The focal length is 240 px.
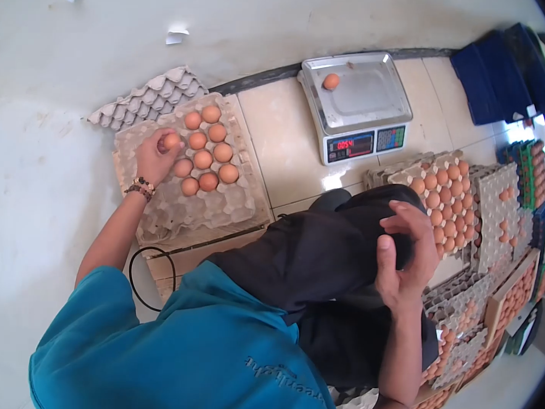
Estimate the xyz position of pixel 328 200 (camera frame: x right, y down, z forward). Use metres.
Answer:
(0.182, -0.013, 0.744)

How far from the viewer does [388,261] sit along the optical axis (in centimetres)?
23.1

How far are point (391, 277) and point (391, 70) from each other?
679 millimetres

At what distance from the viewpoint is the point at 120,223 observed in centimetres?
32.8

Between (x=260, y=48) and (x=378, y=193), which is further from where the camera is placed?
(x=260, y=48)

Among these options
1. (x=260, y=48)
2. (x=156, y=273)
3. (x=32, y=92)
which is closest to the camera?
(x=32, y=92)

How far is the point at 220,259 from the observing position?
0.427 metres

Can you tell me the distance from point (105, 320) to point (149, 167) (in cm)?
30.9

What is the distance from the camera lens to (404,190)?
0.341 m

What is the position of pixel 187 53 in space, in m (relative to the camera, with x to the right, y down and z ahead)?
(-0.171, -0.329, 0.407)

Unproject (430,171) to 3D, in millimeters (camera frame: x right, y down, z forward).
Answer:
(426, -78, 515)

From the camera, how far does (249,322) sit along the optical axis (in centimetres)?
31.0

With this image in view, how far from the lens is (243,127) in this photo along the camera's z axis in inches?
28.42

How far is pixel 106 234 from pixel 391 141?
0.812m

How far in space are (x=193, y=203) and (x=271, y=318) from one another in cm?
31.6

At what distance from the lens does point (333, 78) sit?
594 mm

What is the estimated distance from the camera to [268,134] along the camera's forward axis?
72.2 centimetres

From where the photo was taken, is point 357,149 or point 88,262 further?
point 357,149

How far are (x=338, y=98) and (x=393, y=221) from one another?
0.482 metres

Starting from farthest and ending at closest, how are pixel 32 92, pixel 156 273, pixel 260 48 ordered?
pixel 156 273, pixel 260 48, pixel 32 92

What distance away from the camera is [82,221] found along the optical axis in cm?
38.4

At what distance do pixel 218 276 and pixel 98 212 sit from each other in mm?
348

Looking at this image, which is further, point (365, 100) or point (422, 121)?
point (422, 121)
